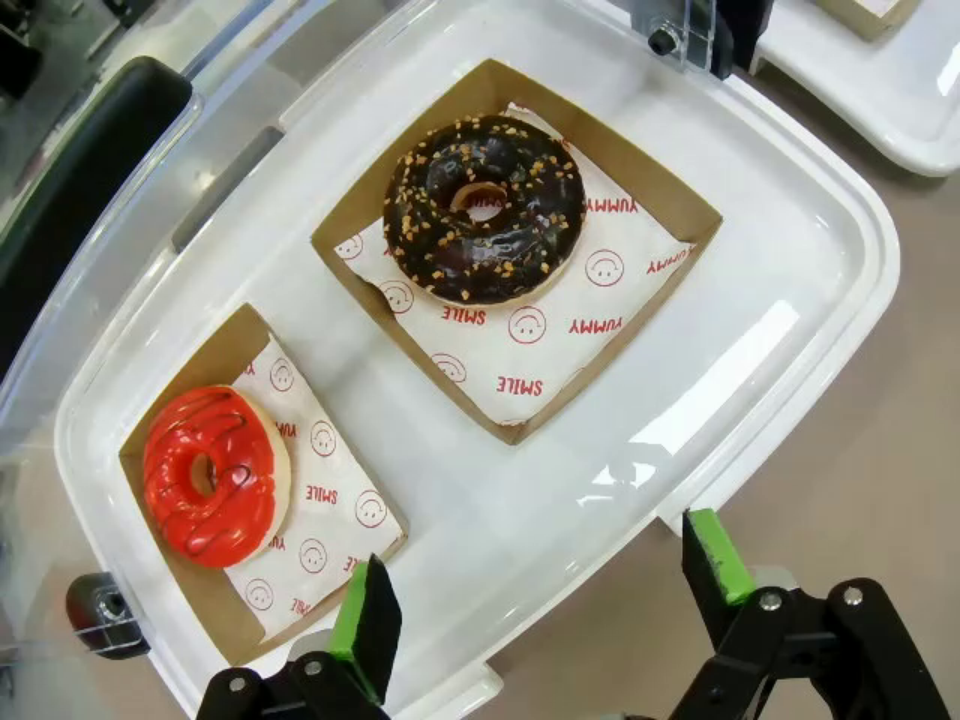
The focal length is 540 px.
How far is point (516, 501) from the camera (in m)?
0.237
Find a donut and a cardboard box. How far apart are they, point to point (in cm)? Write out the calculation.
Donut: pixel (498, 158), depth ≈ 22.8 cm
Cardboard box: pixel (491, 86), depth ≈ 24.0 cm
Difference across the image ≈ 4.4 cm
Depth difference = 24.0 - 22.8 = 1.2 cm
Distance = √(difference across the image² + depth difference²) = √(4.4² + 1.2²) = 4.6 cm
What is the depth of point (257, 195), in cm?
29.1
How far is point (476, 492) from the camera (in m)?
0.242
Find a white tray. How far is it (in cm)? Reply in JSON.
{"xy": [698, 401], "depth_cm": 22.4}
